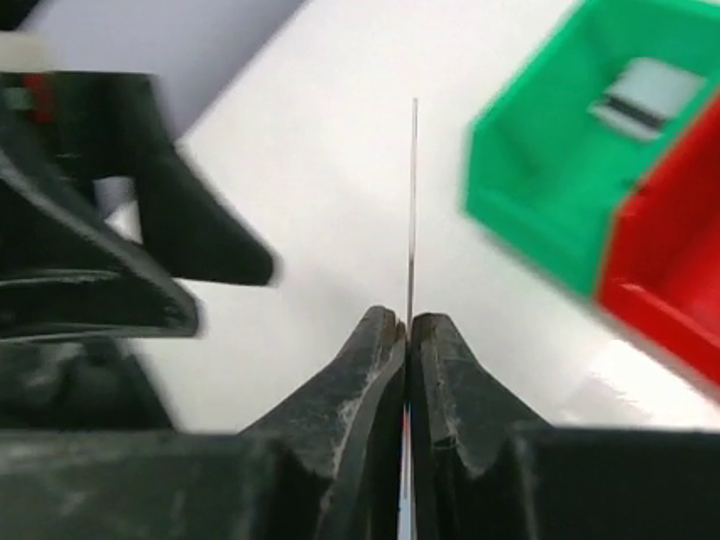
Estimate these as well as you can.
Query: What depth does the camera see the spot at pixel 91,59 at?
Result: Along the camera's viewing axis, the spot at pixel 91,59 is 716mm out.
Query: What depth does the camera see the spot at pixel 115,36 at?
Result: Along the camera's viewing axis, the spot at pixel 115,36 is 715mm out.
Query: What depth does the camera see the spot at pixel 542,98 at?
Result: Along the camera's viewing axis, the spot at pixel 542,98 is 420mm out.
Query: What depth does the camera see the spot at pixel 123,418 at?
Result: Along the camera's viewing axis, the spot at pixel 123,418 is 576mm out.
